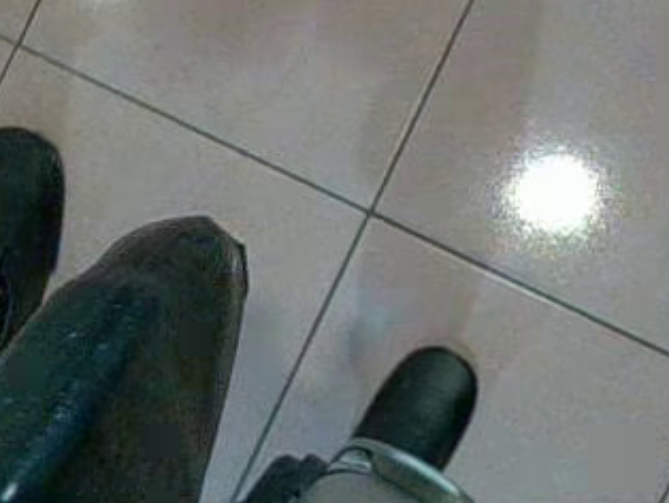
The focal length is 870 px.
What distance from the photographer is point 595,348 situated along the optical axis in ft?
2.027

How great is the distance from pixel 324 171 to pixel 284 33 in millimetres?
106

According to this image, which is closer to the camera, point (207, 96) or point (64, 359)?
point (64, 359)

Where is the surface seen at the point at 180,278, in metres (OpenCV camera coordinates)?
(-0.014, 0.002, 0.084)

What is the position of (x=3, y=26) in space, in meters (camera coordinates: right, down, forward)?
(-0.239, -0.165, 0.669)

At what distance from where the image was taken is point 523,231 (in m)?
0.623

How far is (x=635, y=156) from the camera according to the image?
0.613 m

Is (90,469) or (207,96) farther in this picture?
(207,96)

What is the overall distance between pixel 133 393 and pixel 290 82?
1.927 feet

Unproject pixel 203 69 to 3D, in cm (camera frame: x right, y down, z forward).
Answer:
(-9.4, -13.4, 65.0)

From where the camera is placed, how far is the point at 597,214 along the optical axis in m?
0.617

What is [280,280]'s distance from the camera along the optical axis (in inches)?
25.42

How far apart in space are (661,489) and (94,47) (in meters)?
0.526

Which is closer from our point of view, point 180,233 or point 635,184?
point 180,233

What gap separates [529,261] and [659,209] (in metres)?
0.103

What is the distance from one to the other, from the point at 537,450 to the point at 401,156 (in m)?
0.237

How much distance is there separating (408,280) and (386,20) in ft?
0.627

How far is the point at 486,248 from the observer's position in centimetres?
62.7

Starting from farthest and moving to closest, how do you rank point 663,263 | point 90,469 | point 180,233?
point 663,263
point 180,233
point 90,469

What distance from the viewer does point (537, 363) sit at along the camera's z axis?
0.623 meters

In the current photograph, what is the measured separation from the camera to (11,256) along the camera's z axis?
63.6cm

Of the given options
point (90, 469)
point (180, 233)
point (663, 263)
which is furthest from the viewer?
point (663, 263)

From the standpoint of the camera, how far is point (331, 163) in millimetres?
640
